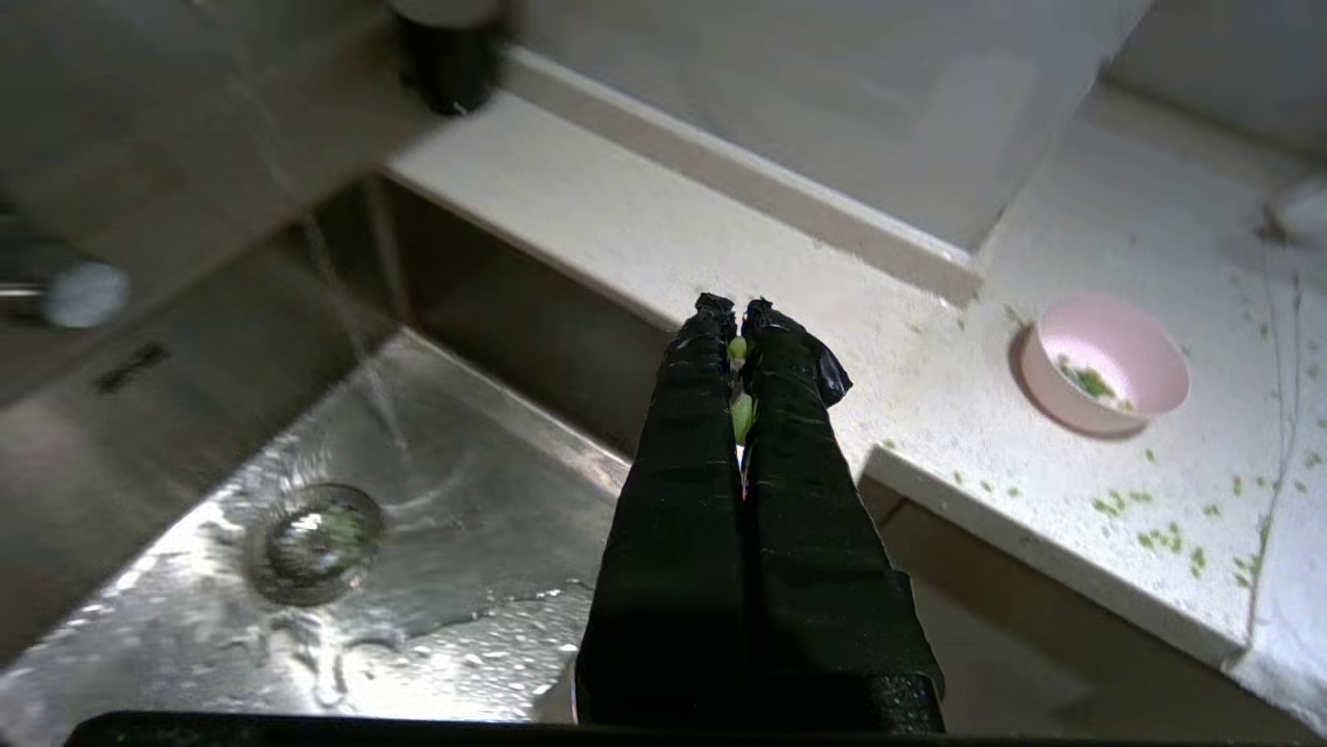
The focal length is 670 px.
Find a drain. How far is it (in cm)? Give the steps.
Location: (311, 543)
Edges: (247, 545), (377, 545)
Size in the image = 377 - 247 = 130 px
Real size ≈ 11.0 cm
Depth = focal length * real size / size in the image = 670 * 11.0 / 130 = 56.7 cm
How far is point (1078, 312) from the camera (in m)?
0.551
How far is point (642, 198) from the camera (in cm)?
60.5
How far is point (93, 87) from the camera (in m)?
0.481
